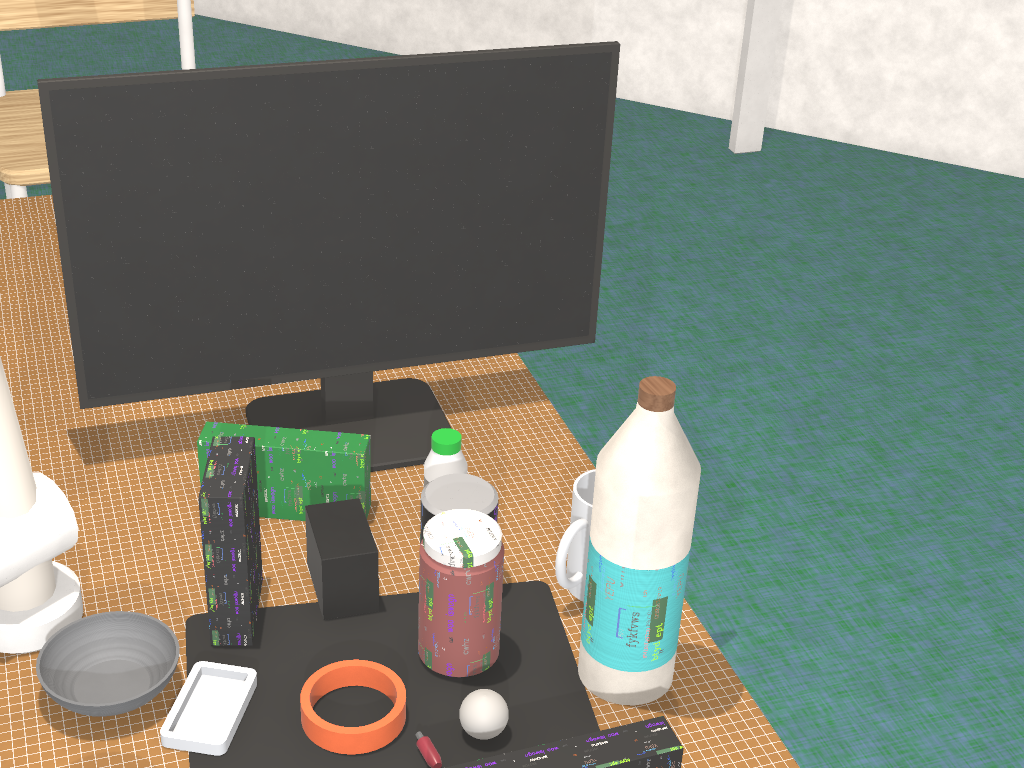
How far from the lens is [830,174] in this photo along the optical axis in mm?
3945

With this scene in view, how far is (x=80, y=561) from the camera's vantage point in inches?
57.38

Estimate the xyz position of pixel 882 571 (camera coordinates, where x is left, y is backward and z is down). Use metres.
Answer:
(-0.630, -2.493, 0.319)

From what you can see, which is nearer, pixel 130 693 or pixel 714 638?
pixel 130 693

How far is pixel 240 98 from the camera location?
1427 mm

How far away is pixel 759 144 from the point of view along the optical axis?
4.044 metres

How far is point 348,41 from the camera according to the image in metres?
4.664

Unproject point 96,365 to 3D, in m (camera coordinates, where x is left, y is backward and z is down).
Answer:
(0.433, -1.526, -0.019)

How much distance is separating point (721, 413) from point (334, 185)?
1.536m

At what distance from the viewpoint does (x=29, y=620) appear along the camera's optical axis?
132.9 cm

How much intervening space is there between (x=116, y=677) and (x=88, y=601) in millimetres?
119

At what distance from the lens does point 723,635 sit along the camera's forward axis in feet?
7.661

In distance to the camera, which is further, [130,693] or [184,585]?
[184,585]

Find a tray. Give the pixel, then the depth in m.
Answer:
[209,708], 1.288 m

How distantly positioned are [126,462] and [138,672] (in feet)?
1.127

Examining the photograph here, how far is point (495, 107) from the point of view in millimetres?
1518

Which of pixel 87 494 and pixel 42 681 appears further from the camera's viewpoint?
pixel 87 494

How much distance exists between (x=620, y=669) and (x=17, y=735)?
0.524 m
